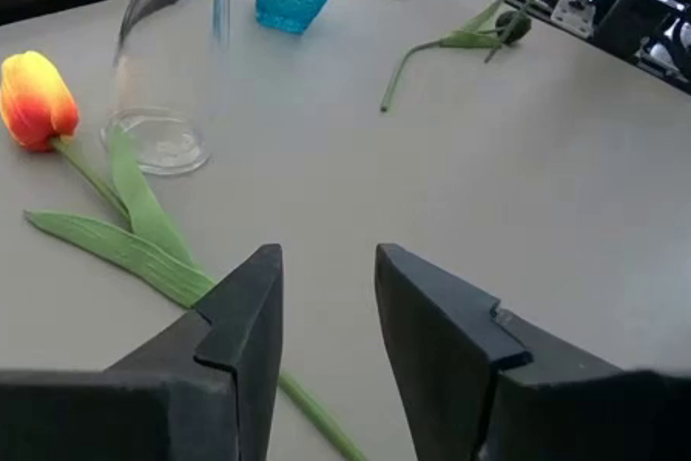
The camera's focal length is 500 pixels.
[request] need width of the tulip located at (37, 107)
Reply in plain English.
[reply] 3.1cm or so.
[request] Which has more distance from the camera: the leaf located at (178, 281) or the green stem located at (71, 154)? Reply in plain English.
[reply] I'd go with the green stem.
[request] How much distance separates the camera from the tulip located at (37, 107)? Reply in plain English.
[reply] The camera is 22.4cm from the tulip located at (37, 107).
